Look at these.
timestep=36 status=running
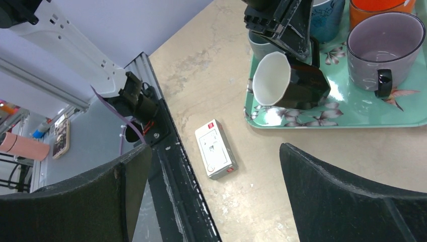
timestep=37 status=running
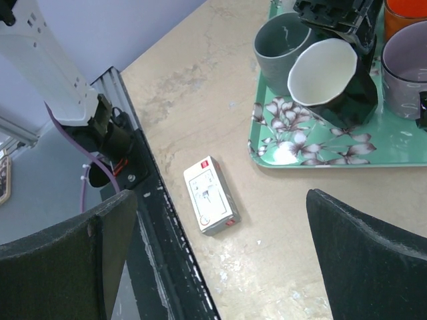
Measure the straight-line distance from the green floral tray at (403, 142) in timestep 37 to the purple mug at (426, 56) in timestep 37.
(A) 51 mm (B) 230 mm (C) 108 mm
(C)

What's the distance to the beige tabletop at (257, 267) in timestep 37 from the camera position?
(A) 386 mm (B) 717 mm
(A)

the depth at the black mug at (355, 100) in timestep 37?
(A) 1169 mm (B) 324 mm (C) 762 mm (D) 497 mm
(B)

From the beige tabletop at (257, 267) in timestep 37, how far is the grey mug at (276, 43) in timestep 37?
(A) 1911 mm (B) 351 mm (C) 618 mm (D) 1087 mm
(B)

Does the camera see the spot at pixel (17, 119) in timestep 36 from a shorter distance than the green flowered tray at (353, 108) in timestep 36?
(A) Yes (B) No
(B)

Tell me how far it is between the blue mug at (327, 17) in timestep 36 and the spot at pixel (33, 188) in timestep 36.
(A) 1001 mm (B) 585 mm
(A)

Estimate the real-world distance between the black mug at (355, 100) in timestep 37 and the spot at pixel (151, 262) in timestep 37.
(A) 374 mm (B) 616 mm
(A)

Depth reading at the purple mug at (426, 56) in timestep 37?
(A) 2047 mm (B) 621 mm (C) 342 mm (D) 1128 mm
(C)

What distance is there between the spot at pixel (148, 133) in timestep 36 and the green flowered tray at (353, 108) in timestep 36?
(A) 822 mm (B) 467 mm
(B)

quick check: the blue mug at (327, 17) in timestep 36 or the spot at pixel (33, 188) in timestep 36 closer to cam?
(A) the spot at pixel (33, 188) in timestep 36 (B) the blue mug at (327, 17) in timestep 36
(B)

